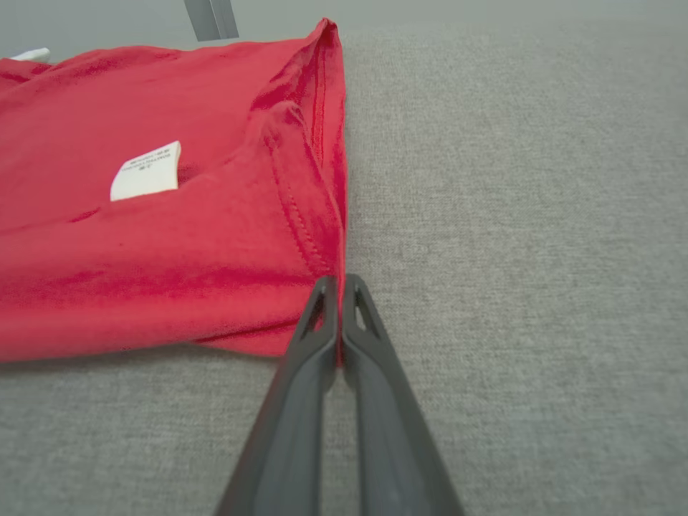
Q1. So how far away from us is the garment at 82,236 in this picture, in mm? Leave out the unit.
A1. 123

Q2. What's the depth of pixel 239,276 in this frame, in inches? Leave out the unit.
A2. 4.6

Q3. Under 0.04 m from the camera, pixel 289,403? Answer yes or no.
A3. No

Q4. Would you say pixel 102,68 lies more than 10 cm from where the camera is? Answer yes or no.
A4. Yes

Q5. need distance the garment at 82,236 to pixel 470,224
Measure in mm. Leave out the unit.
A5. 147

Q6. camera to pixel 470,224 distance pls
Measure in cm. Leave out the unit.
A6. 14.4

